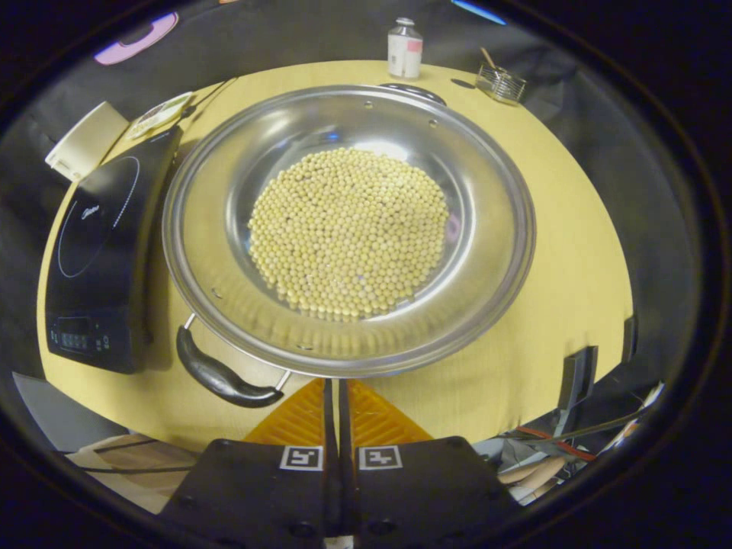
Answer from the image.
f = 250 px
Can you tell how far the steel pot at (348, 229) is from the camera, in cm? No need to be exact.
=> 20
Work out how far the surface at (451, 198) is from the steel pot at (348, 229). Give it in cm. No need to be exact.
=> 10
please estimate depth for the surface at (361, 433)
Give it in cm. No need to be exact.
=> 8
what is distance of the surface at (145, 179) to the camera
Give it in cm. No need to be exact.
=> 17
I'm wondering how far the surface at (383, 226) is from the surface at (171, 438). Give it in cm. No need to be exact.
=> 34
